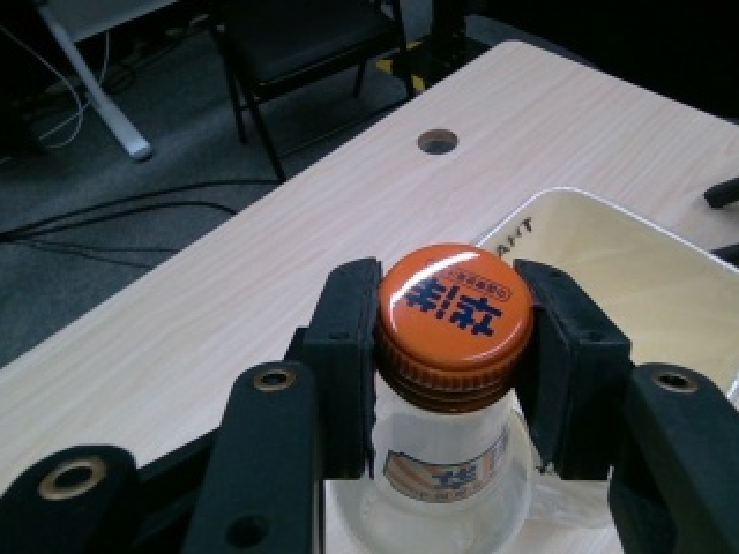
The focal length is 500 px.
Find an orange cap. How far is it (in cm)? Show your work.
Pixel: (456, 303)
Opposite edges: (380, 324), (530, 332)
Size in the image = √((530 − 380)² + (332 − 324)²) = 150 px
Real size ≈ 2.6 cm
Depth = focal length × real size / size in the image = 500 × 2.6 / 150 = 8.7 cm
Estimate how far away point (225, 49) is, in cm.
117.8
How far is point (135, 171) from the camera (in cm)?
162.0
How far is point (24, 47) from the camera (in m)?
1.782
